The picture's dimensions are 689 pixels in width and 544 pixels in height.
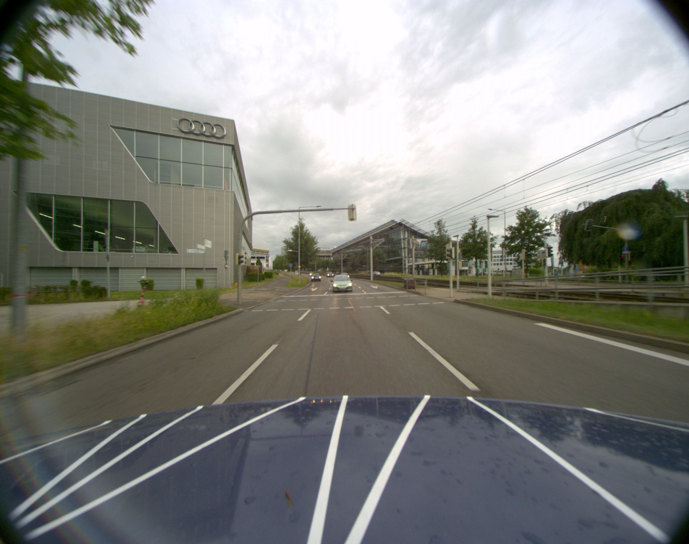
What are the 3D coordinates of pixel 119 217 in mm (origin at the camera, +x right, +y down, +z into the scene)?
(-50057, -12718, 53492)

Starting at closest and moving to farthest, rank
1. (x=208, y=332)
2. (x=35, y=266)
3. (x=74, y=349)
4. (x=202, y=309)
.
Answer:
(x=74, y=349), (x=208, y=332), (x=202, y=309), (x=35, y=266)

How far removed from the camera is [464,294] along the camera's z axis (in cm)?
1598

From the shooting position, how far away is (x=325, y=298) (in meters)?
16.6

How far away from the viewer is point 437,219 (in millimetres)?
55212

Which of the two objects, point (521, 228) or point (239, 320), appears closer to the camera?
point (239, 320)

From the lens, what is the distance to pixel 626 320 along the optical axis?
6.11 meters

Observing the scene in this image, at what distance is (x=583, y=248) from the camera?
29.1 m

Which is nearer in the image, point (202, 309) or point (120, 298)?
point (202, 309)

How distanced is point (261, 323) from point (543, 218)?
3927 centimetres

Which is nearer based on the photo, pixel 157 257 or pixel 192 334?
pixel 192 334

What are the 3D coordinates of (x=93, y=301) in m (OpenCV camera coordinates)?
(-14.48, 1.52, 13.89)

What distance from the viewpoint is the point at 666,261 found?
24.7 meters

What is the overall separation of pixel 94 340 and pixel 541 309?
41.3 feet

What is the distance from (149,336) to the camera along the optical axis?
6.36 metres

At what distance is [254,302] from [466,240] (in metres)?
43.5

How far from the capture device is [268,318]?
378 inches

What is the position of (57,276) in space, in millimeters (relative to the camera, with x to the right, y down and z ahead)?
(-33647, 160, 28272)

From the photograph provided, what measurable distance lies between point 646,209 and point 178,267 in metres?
52.8

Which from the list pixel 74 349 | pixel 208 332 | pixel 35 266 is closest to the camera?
pixel 74 349

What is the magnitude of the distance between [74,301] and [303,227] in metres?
28.6

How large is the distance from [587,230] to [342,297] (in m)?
31.7

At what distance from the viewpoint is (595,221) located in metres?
28.0
